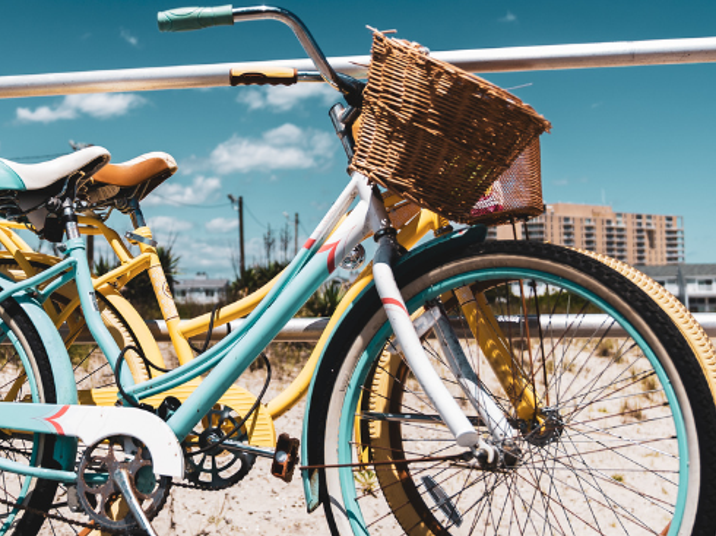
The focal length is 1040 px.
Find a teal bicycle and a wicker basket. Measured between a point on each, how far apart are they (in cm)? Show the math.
Teal bicycle: at (411, 400), depth ≈ 182.8 cm
Wicker basket: at (447, 138), depth ≈ 149.8 cm
Difference in the image plane ≈ 43.5 cm
Depth difference = 182.8 − 149.8 = 33.0 cm
Total distance = √(difference in the image plane² + depth difference²) = √(43.5² + 33.0²) = 54.6 cm
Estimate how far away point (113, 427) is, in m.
1.723
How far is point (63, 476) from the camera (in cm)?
174.1
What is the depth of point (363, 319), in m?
1.654
